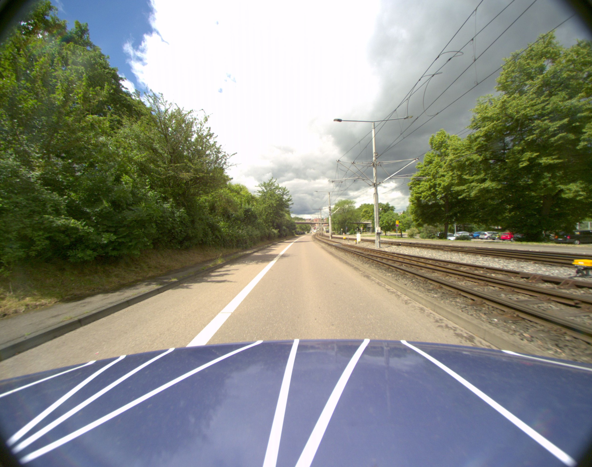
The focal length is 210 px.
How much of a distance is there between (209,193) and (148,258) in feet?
14.2

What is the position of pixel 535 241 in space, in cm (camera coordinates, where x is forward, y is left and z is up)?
(1658, -1902, -43)

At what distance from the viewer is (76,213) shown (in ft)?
20.4

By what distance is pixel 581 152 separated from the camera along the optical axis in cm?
1708

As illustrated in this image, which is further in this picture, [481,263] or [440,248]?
[440,248]

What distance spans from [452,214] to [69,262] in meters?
33.2

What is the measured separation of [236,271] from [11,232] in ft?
20.5

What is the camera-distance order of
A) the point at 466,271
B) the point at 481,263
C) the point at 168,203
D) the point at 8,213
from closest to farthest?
1. the point at 8,213
2. the point at 466,271
3. the point at 481,263
4. the point at 168,203

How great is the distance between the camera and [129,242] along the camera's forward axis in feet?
22.3

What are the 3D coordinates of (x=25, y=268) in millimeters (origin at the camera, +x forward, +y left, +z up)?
(5165, 6741, -814)

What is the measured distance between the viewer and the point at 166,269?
8.92 metres

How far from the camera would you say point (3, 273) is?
4.87 m

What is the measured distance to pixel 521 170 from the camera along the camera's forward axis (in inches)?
609

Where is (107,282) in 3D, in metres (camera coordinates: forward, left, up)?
(6.44, 5.87, -1.45)

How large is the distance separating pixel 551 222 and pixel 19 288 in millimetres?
27757

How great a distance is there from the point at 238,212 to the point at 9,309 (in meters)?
15.3

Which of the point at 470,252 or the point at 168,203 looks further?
the point at 470,252

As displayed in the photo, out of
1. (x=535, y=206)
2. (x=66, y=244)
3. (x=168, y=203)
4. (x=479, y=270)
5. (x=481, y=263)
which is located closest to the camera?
(x=66, y=244)

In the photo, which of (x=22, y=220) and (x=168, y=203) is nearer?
(x=22, y=220)

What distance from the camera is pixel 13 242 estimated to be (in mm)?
4653

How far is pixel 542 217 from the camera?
53.0 ft

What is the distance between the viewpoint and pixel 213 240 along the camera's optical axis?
1484cm

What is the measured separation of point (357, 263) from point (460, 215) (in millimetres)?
23325
